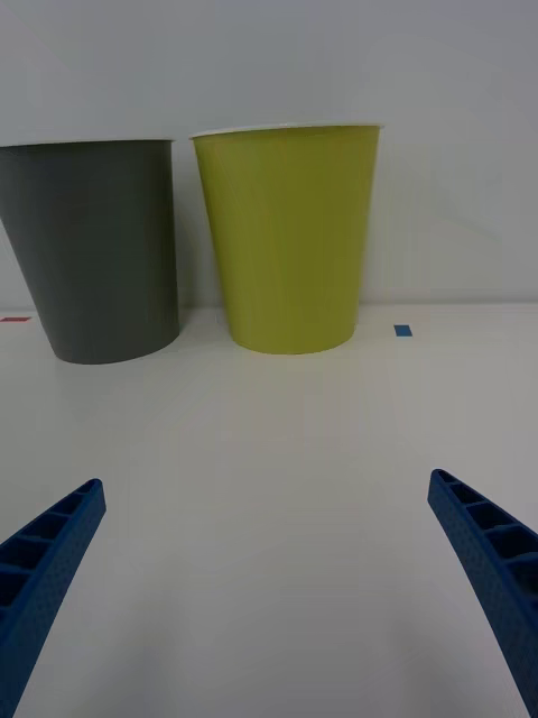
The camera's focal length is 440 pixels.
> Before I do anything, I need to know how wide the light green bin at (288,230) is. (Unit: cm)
Probably around 16.5 centimeters.
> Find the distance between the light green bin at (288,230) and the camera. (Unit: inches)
Around 17.0 inches.
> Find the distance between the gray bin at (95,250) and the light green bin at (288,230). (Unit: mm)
It comes to 193 millimeters.
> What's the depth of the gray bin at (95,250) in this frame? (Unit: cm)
It's roughly 43.7 centimeters from the lens.
